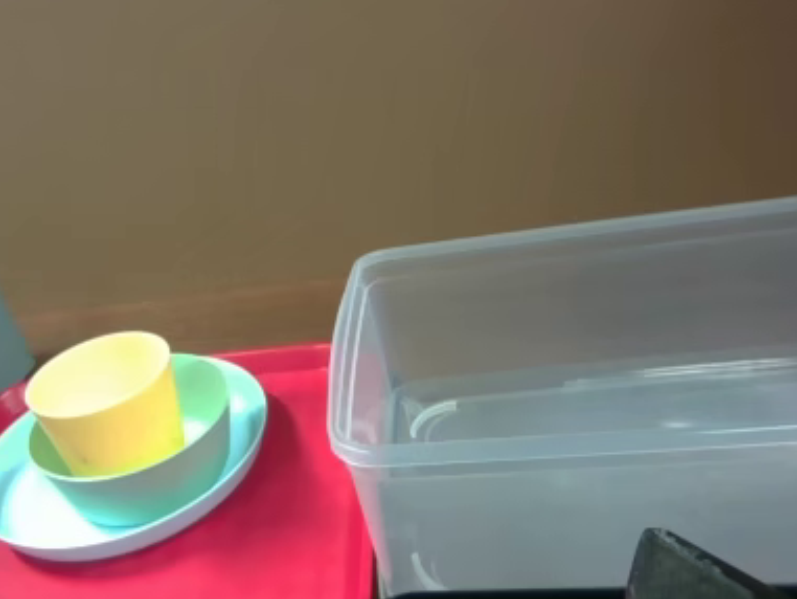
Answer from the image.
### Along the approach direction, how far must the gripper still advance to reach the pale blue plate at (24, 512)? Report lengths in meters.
0.24 meters

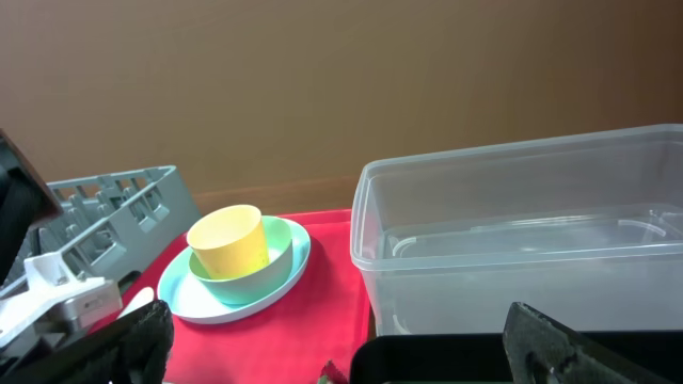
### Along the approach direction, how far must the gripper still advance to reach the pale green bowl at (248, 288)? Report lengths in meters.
0.20 meters

